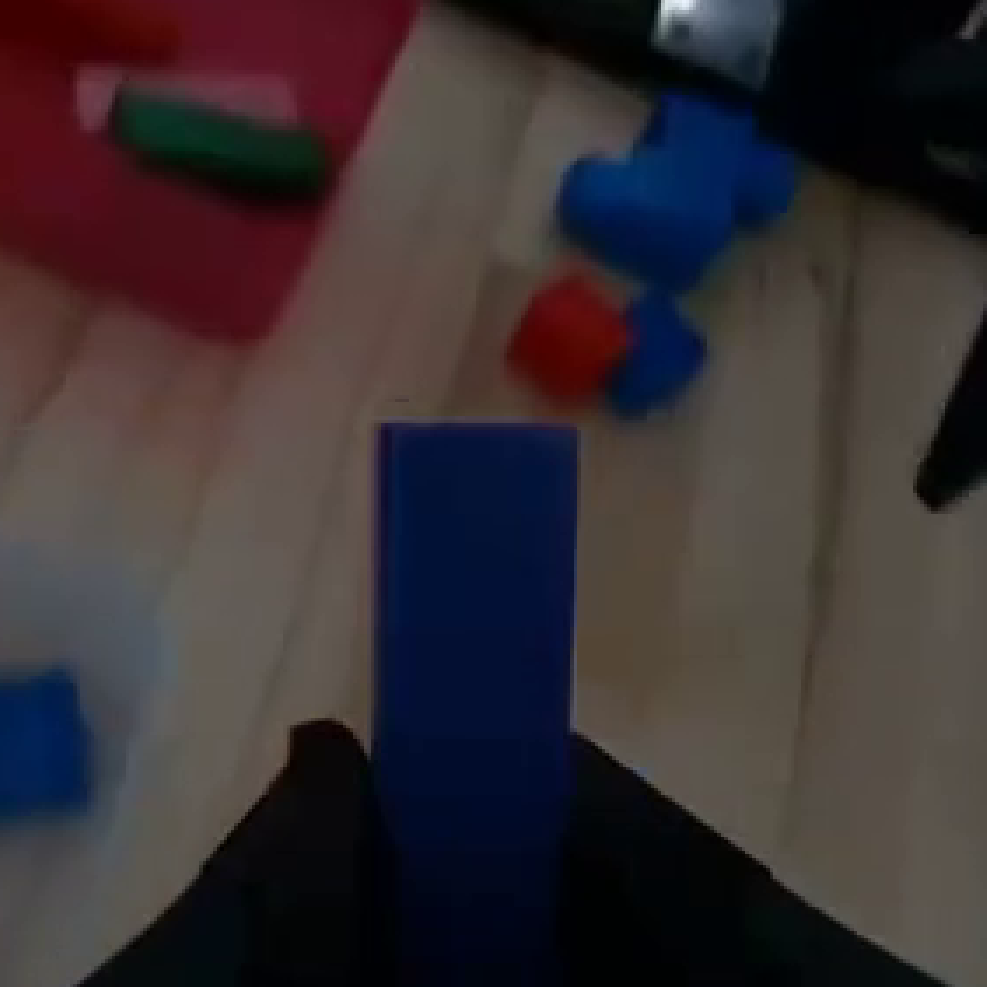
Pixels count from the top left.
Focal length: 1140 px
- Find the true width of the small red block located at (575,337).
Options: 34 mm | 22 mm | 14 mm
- 34 mm
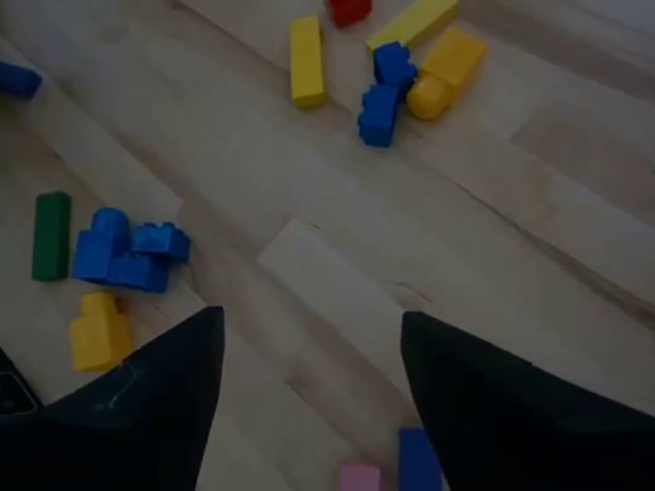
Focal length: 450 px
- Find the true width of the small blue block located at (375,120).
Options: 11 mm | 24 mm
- 24 mm
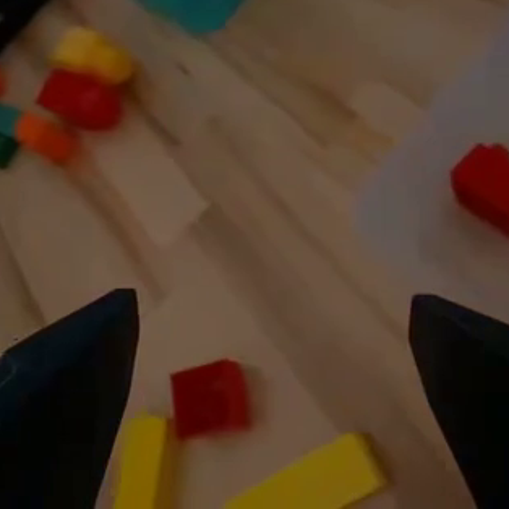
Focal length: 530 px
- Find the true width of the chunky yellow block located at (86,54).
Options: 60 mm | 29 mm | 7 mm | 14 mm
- 29 mm
